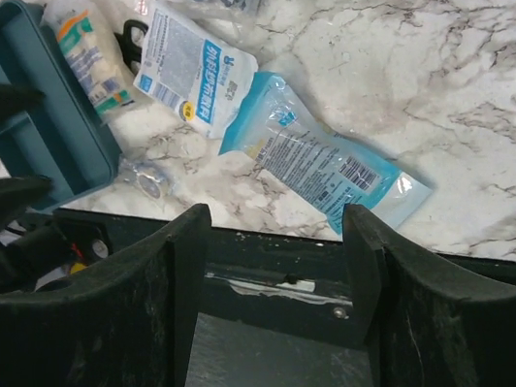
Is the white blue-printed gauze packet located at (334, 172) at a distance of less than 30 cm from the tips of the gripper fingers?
yes
